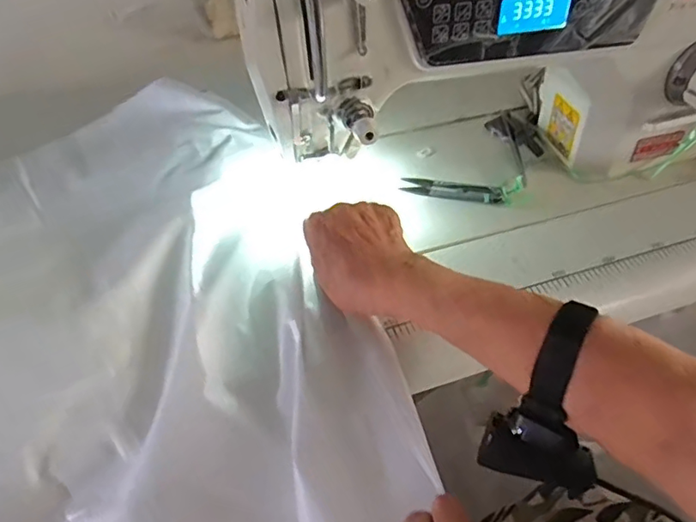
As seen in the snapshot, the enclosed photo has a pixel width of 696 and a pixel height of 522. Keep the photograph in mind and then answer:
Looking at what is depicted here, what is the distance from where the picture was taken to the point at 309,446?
14.61 inches

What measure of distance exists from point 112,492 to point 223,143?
332 millimetres

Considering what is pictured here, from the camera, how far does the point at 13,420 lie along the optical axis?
376 millimetres

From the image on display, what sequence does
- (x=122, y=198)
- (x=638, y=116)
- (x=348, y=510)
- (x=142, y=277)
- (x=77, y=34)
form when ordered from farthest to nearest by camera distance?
(x=77, y=34), (x=122, y=198), (x=638, y=116), (x=142, y=277), (x=348, y=510)

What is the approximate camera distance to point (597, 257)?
45.7 centimetres

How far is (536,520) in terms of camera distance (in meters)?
0.566

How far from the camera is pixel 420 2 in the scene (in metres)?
0.366

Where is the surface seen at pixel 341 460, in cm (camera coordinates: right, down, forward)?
(-0.3, 13.0, 36.0)

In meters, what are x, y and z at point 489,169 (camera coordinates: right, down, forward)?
(0.141, -0.090, 0.538)

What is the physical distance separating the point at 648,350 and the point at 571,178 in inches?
10.89

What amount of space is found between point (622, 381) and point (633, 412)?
17mm

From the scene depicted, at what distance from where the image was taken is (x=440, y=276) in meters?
0.371

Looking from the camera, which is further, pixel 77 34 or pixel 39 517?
pixel 77 34

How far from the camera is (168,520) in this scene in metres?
0.350

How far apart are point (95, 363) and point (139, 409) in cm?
4.4

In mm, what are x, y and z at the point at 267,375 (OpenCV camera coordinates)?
(-57, 84, 412)

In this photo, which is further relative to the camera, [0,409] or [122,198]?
[122,198]

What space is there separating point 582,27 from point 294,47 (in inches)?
8.35

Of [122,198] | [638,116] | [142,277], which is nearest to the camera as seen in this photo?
[142,277]

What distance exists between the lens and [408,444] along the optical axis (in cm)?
35.4

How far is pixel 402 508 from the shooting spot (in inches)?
13.01

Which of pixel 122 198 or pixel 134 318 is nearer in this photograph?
pixel 134 318

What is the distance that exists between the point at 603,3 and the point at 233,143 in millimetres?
356
